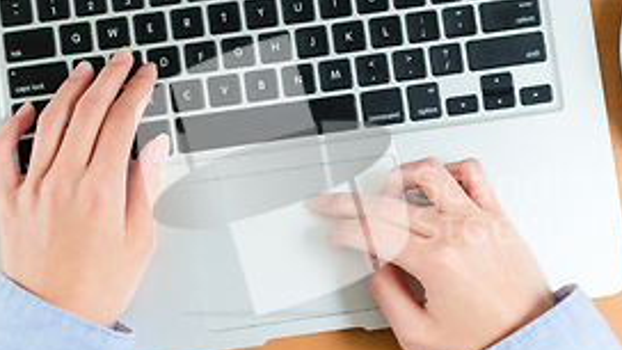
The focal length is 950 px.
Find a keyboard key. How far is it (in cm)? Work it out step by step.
Position in the image: (266, 124)
Edges: (177, 136), (355, 110)
Size in pixels = √((355 - 177)² + (136 - 110)²) = 180 px
Actual size ≈ 9.1 cm
Depth = focal length × actual size / size in pixels = 950 × 9.1 / 180 = 48.0 cm
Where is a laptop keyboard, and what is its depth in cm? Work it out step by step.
Position in the image: (298, 26)
Edges: (5, 40), (540, 17)
Size in pixels = √((540 - 5)² + (40 - 17)²) = 535 px
Actual size ≈ 27.3 cm
Depth = focal length × actual size / size in pixels = 950 × 27.3 / 535 = 48.5 cm
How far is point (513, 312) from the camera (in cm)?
47.6
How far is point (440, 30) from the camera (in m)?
0.481
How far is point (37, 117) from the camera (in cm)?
49.0
